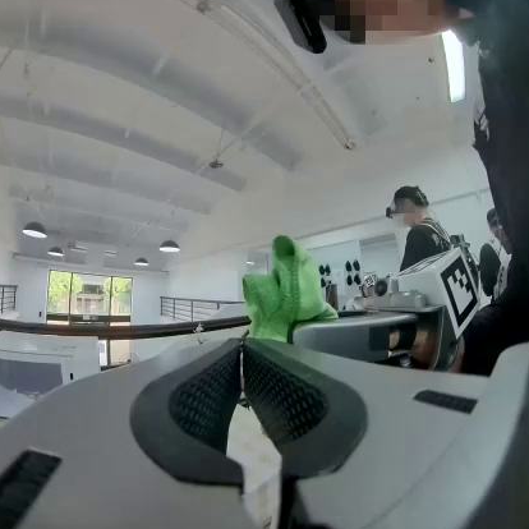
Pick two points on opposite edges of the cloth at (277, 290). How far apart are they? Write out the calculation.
True size ~ 6.0 cm
Edge pixels: (247, 303), (318, 273)
Size in the image = sqrt((318 - 247)**2 + (303 - 273)**2) = 77 px
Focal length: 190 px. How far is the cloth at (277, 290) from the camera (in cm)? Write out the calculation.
Depth = focal length * true size / size in the image = 190 * 6.0 / 77 = 14.8 cm
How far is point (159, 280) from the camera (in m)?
6.615
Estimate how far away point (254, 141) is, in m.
2.879
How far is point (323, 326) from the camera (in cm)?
12.6
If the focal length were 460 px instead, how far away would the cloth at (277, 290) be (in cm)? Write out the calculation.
Depth = focal length * true size / size in the image = 460 * 6.0 / 77 = 35.8 cm
